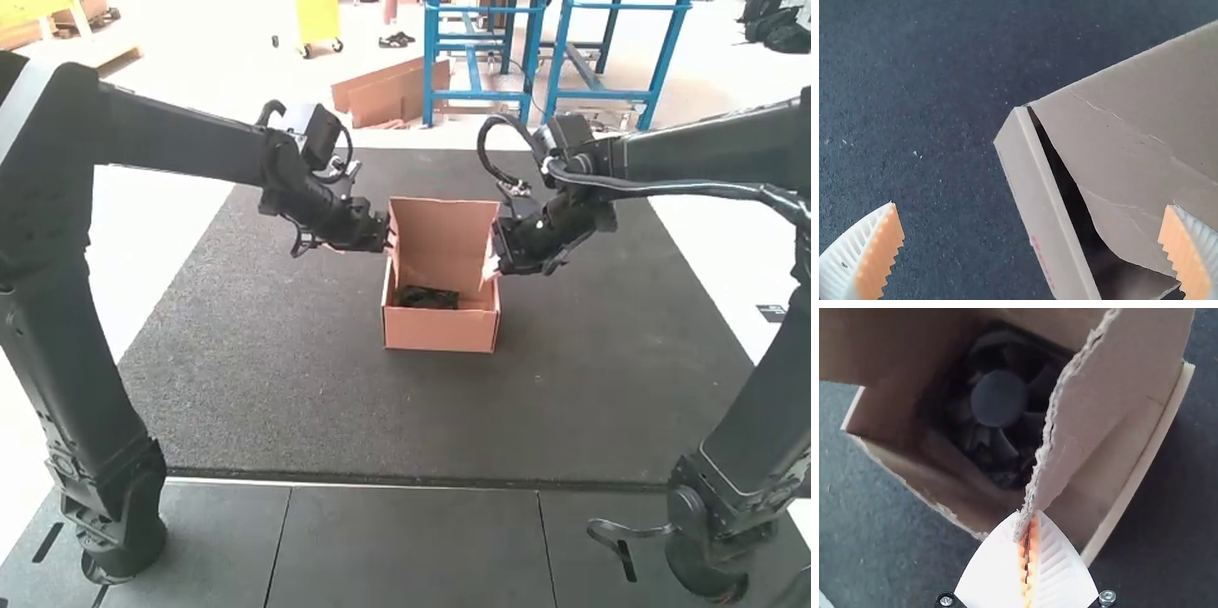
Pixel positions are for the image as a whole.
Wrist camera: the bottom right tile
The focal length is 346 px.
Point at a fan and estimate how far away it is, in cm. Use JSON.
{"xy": [999, 395], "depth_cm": 23.1}
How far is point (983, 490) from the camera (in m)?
0.254
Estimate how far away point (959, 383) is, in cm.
25.1
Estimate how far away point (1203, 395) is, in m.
0.218
